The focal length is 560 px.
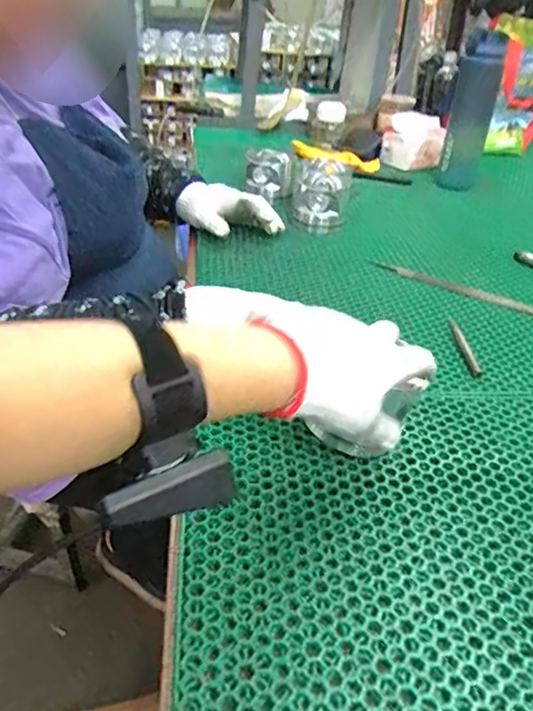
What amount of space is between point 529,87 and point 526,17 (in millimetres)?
150

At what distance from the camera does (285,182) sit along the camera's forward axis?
0.953m

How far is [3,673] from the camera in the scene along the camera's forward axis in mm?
998

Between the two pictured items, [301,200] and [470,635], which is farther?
[301,200]

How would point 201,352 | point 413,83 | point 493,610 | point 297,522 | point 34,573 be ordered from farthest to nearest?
1. point 413,83
2. point 34,573
3. point 297,522
4. point 493,610
5. point 201,352

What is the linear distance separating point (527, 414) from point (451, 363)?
95 mm

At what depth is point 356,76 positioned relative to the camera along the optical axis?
1.547m

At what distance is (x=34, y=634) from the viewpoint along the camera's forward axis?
3.365ft

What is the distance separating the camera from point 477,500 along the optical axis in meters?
0.451

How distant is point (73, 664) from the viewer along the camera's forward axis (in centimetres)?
103.7

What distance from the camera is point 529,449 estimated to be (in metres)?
0.501

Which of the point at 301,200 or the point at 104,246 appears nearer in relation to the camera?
the point at 104,246

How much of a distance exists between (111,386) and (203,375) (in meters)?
0.047

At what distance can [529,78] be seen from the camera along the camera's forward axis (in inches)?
47.52

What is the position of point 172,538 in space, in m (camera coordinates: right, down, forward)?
(-0.069, 0.135, 0.411)

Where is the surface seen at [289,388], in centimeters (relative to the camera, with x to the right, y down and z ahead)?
(1.3, 1.9, 31.3)

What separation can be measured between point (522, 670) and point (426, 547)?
95 mm

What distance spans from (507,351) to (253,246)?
38.2cm

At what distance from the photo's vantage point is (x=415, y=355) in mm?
406

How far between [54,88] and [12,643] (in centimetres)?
92.7

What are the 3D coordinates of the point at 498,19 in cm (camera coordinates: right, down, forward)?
(46.9, -67.7, 113.0)

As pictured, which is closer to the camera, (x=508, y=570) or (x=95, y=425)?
(x=95, y=425)

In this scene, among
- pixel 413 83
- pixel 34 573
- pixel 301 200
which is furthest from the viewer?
pixel 413 83
